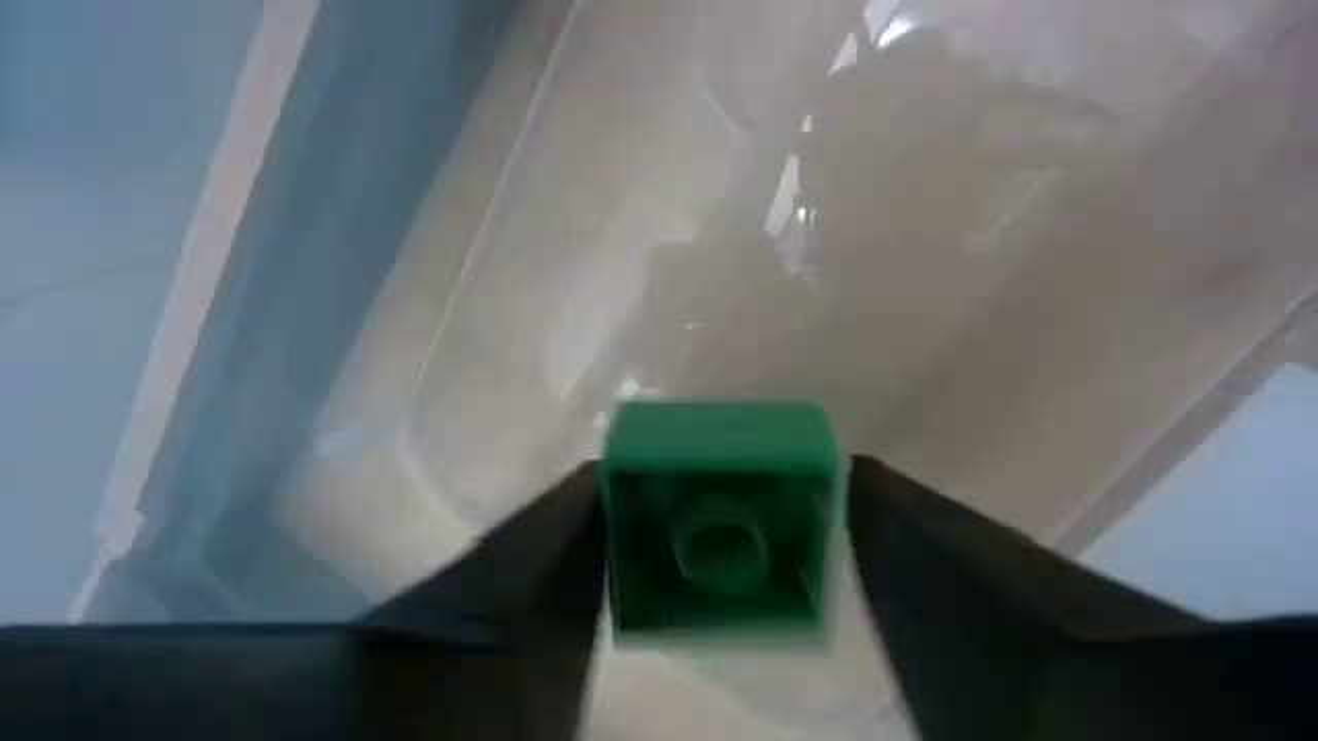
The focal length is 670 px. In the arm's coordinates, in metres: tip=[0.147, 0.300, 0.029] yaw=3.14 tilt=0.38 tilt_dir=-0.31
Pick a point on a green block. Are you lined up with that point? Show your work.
Green block: at (719, 540)
Going straight down, the gripper lands at: (726, 493)
Gap right in the picture ≈ 0.003 m
Gap up in the picture ≈ -0.001 m
Picture right, in the arm's axes = (cos(yaw), sin(yaw)) = (cos(3.14), sin(3.14)) = (-1.000, 0.002)
Picture up, in the arm's axes = (-sin(yaw), cos(yaw)) = (-0.002, -1.000)
Move = gap right × picture right + gap up × picture up = 0.003 × (-1.000, 0.002) + (-0.001) × (-0.002, -1.000) = (-0.003, 0.001) m
New position = tip + move = (0.147, 0.300) + (-0.003, 0.001) = (0.144, 0.301) m
Length of the move = √((-0.003)² + 0.001²) = 0.003 m
Lined up (within 0.02 m)? 0.003 < 0.02, so yes
